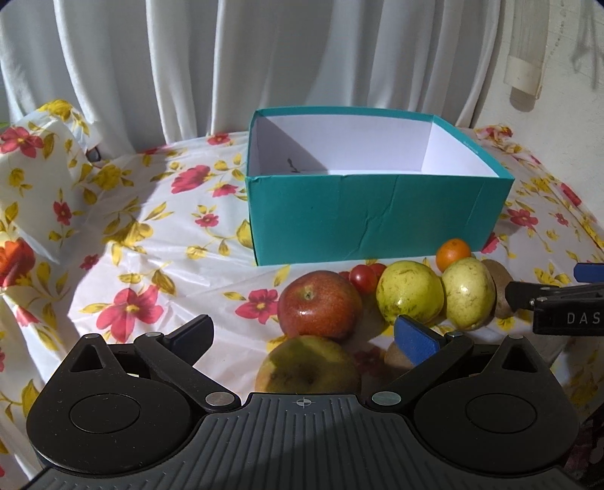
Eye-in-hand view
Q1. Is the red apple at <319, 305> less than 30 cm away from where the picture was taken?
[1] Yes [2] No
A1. 1

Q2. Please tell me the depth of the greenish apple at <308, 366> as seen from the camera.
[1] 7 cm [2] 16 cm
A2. 2

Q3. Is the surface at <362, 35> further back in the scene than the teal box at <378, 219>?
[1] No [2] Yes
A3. 2

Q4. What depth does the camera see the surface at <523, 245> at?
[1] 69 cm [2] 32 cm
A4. 2

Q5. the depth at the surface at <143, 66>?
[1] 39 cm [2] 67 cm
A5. 1

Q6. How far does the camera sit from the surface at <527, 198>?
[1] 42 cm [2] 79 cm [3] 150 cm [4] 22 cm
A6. 1

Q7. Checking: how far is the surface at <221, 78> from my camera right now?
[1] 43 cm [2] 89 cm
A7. 1

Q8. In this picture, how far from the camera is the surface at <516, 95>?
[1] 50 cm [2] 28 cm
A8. 1

